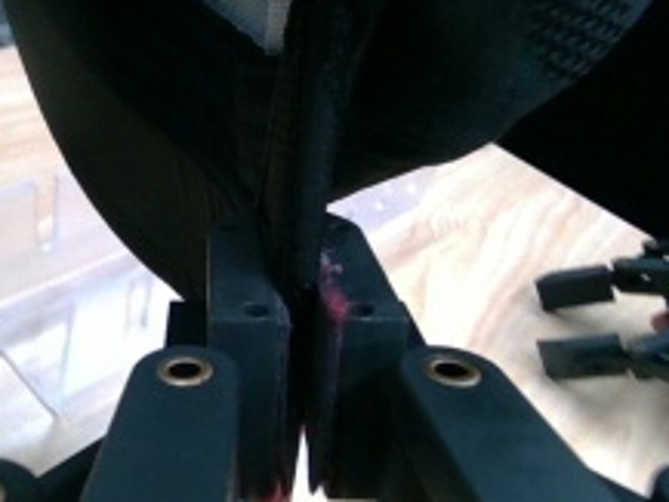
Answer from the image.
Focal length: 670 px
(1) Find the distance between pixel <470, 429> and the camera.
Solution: Roughly 67 mm
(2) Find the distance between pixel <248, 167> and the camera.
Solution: Roughly 123 mm
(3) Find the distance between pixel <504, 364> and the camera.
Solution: Roughly 387 mm
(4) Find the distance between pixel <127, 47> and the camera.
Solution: Roughly 129 mm
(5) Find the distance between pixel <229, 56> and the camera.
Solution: Roughly 117 mm
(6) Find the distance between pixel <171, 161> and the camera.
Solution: Roughly 140 mm
